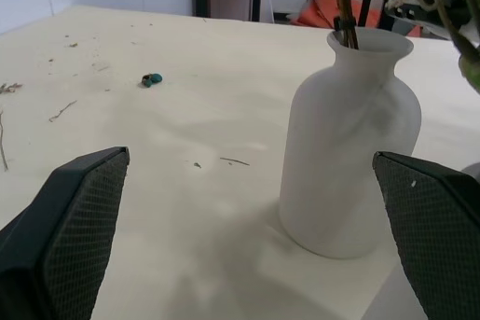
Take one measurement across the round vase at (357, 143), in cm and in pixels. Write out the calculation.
Real span ~ 7.4 cm
Edges: (288, 133), (410, 152)
Span in the image = sqrt((410 - 288)**2 + (152 - 133)**2) = 123 px
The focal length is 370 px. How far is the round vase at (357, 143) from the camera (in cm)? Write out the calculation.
Distance from the camera = focal length * real span / span in the image = 370 * 7.4 / 123 = 22.3 cm
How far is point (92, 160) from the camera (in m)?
0.086
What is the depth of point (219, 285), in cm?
23.3
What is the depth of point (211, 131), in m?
0.394
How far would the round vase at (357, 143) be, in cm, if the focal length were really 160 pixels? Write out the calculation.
Distance from the camera = focal length * real span / span in the image = 160 * 7.4 / 123 = 9.6 cm
